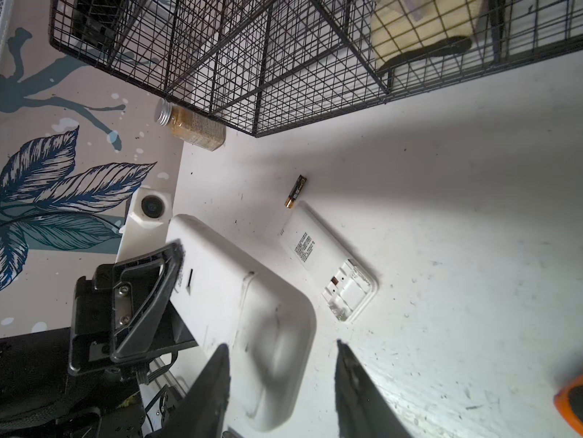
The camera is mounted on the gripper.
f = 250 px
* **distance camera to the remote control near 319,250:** 26.6cm
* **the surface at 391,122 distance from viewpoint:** 24.8cm
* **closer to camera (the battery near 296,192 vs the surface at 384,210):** the surface at 384,210
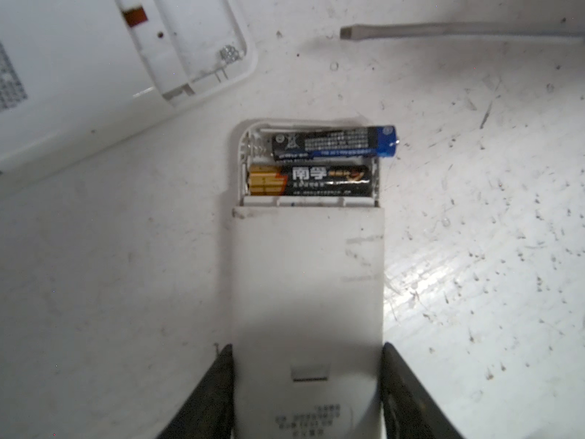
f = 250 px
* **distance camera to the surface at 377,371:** 8.6cm
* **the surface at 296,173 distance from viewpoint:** 8.7cm
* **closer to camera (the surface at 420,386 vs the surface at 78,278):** the surface at 420,386
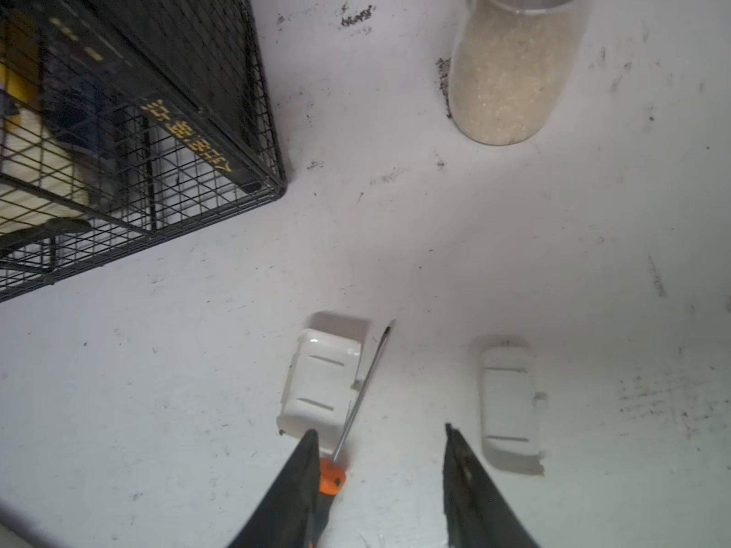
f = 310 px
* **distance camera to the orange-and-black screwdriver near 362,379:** 17.5cm
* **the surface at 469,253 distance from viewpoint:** 17.6cm
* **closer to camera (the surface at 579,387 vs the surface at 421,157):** the surface at 579,387
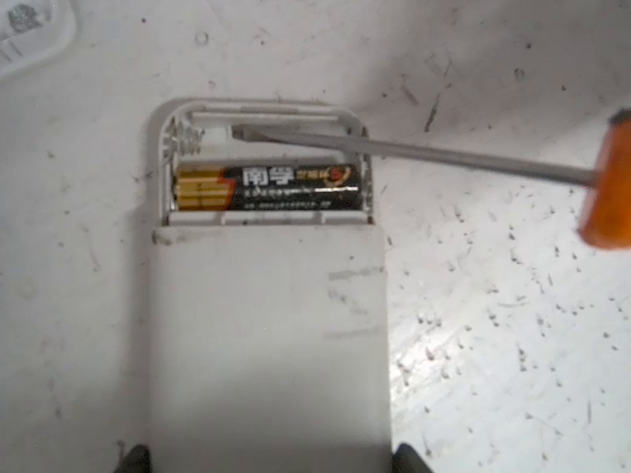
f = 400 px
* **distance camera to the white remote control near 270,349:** 8.6cm
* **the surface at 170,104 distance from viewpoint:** 9.8cm
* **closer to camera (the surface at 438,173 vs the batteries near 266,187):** the batteries near 266,187
